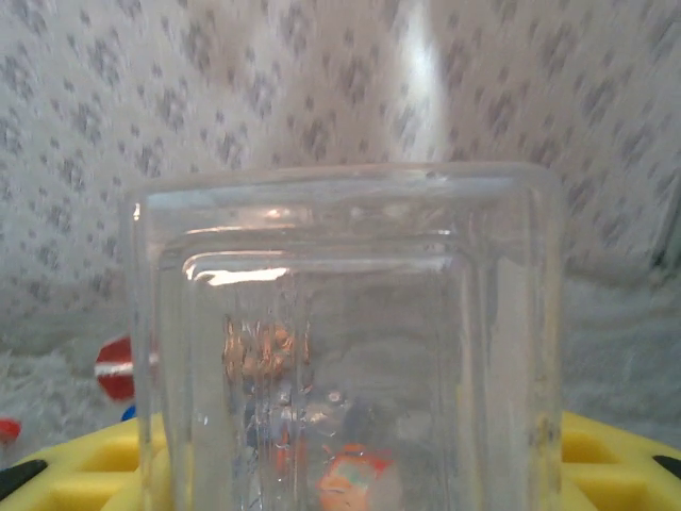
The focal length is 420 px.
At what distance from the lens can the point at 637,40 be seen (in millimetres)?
458

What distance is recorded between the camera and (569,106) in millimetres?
501

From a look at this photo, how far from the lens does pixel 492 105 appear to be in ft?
1.655

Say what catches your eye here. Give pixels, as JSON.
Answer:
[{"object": "clear bottle", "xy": [341, 341]}]

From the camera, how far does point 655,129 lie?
1.687ft

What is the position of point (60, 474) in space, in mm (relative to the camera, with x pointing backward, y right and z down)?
(-60, -41, 32)

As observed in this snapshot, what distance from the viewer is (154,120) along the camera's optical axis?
52.8cm

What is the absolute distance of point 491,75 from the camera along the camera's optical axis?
1.589 ft

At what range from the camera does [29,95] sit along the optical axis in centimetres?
51.4

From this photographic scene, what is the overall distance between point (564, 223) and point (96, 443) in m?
0.637

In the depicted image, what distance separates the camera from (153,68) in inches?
19.34

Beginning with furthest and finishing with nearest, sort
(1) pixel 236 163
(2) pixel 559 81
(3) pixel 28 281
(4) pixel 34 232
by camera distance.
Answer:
(3) pixel 28 281 > (4) pixel 34 232 > (1) pixel 236 163 > (2) pixel 559 81

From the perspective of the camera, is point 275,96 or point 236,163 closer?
point 275,96

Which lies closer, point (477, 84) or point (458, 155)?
point (477, 84)

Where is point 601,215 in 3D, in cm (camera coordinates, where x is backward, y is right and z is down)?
(-58.6, 36.9, -5.8)

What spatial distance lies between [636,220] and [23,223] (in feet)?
2.973

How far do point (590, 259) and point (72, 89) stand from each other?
2.425ft
